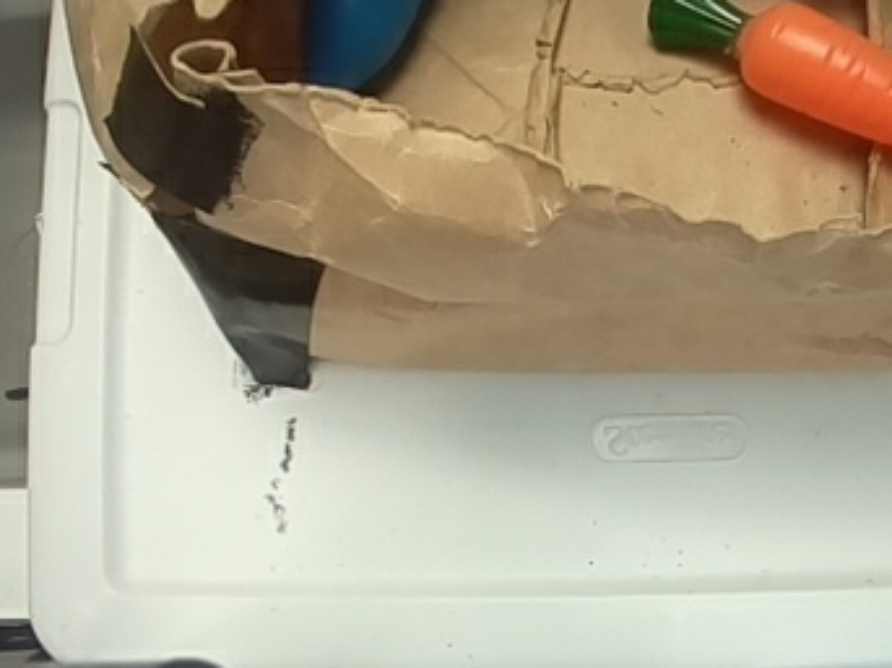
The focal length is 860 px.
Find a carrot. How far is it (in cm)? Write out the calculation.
Position in the image: (812, 63)
Edge pixels: (827, 122), (865, 40)
Size in the image = √((865 - 827)² + (122 - 40)²) = 90 px
Actual size ≈ 2.6 cm
Distance = focal length · actual size / size in the image = 860 · 2.6 / 90 = 24.8 cm
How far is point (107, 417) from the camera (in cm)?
27.5
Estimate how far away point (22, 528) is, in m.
0.28
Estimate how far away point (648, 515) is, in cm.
26.6
